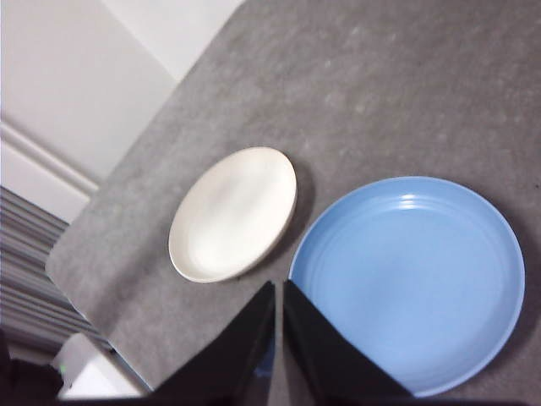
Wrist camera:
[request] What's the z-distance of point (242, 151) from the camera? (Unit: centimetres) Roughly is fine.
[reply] 54 centimetres
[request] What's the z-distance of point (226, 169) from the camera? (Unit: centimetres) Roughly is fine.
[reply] 55 centimetres
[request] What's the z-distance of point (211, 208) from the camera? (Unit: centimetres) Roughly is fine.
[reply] 54 centimetres
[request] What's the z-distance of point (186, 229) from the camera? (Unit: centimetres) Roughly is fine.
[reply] 52 centimetres
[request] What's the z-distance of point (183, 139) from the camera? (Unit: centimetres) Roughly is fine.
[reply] 70 centimetres
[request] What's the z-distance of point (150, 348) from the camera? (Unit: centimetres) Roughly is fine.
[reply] 46 centimetres
